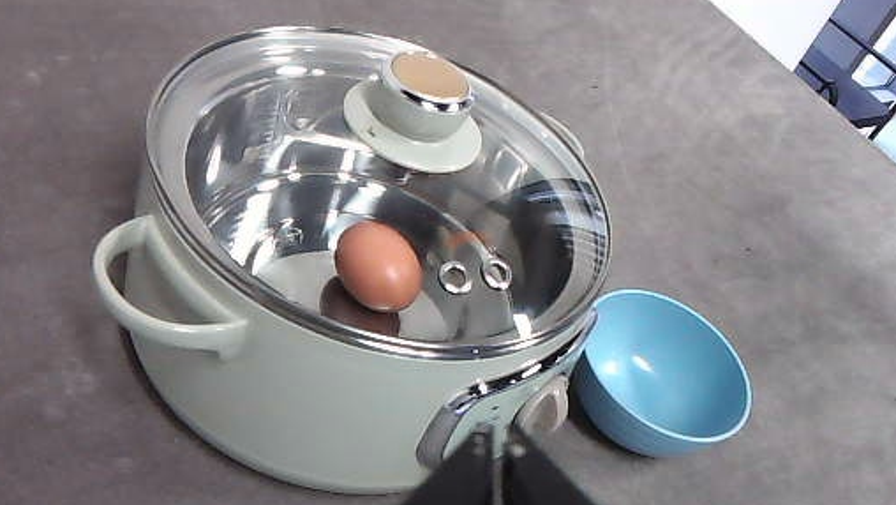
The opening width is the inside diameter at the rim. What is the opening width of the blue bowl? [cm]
11.5
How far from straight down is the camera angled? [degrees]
49
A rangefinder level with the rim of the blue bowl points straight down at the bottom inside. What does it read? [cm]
5.2
